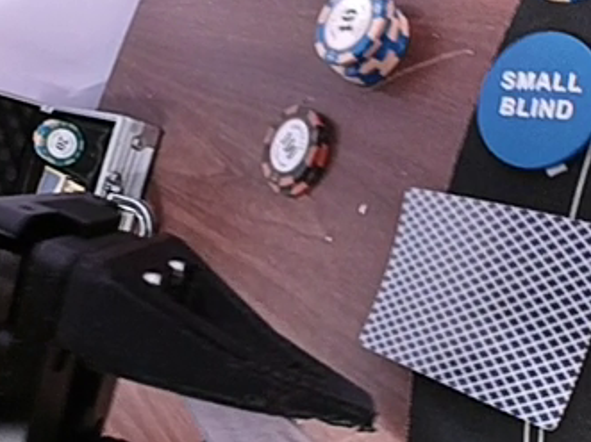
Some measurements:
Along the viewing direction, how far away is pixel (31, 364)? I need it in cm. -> roughly 12.2 centimeters
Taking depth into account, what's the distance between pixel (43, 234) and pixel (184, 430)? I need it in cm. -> roughly 21.2 centimeters
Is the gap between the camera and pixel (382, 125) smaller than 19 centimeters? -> no
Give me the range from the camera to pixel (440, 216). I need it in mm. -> roughly 212 millimeters
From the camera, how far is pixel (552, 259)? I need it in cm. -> roughly 17.4 centimeters
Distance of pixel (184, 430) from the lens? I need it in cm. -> roughly 31.0 centimeters
